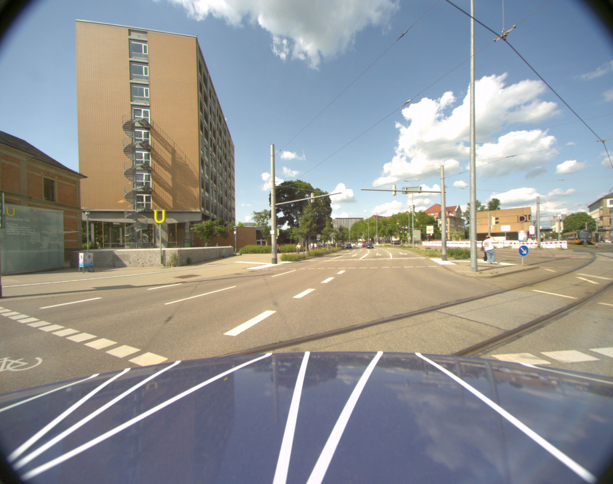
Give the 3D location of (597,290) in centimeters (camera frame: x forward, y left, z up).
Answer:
(690, -931, -146)

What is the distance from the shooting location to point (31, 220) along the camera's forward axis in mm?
13747

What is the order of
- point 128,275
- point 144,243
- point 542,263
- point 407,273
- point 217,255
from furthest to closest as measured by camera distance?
point 144,243
point 217,255
point 542,263
point 128,275
point 407,273

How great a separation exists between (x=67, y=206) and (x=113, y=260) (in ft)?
57.0

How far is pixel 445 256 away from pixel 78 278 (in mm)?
23798

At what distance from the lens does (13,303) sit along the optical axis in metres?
7.51

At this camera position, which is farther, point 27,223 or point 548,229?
point 548,229

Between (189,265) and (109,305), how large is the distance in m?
11.6

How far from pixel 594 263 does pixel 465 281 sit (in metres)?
13.0

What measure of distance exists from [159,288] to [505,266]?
19405 mm

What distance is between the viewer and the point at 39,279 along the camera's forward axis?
1174 cm

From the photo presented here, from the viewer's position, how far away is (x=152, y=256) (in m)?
16.7

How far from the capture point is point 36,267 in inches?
551

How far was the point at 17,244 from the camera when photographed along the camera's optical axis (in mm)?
13015

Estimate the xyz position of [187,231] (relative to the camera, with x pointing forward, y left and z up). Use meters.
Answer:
(41.06, 22.83, 2.46)

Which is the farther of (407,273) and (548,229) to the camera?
(548,229)

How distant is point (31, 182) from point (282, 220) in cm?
4635

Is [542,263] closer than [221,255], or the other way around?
[542,263]

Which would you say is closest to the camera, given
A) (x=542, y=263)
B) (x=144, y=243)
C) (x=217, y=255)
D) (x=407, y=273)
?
(x=407, y=273)

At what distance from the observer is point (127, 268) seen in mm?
16478

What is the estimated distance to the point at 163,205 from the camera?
36.7 m

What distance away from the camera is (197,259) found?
20.0 m

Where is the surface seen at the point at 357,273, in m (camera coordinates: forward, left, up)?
(12.70, -2.93, -1.69)
